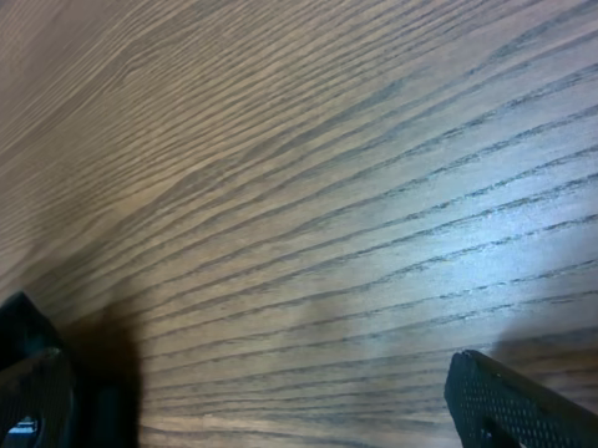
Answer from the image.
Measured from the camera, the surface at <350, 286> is 159 millimeters away.
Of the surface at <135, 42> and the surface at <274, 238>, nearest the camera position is the surface at <274, 238>.
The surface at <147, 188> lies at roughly 224 millimeters from the camera.
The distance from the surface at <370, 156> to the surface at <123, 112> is 166 millimeters.
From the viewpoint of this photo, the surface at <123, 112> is 243 millimeters away.
